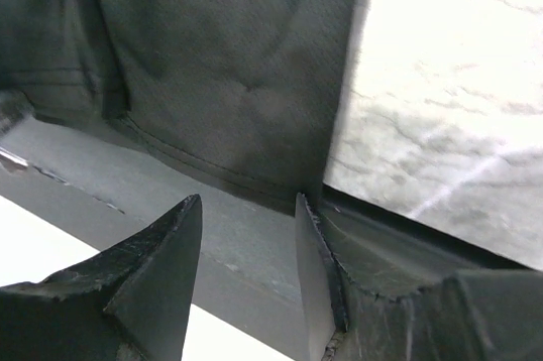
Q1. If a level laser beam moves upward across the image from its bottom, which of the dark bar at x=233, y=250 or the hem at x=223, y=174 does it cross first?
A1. The dark bar.

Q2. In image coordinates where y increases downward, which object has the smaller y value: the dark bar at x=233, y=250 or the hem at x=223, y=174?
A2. The hem.

